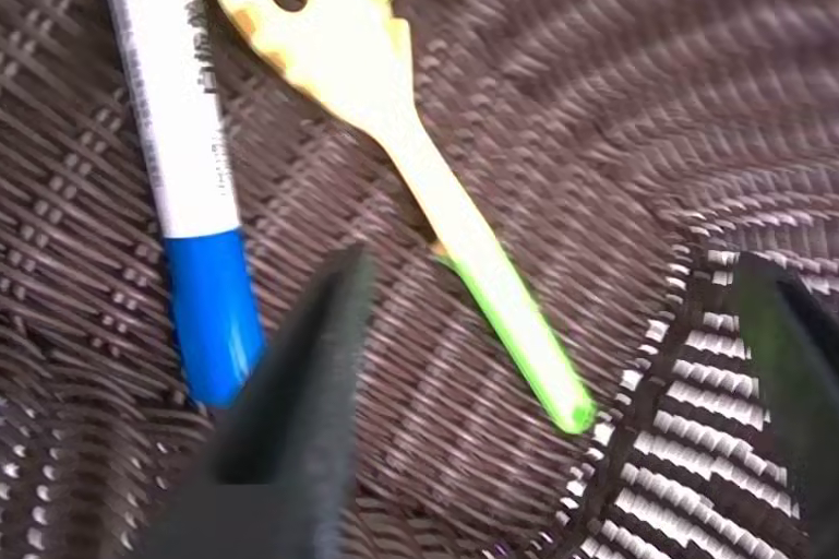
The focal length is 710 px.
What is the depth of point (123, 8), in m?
0.14
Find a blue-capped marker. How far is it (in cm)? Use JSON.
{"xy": [174, 132], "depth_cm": 15.0}
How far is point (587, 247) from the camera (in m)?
0.25
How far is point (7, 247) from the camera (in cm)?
15.2
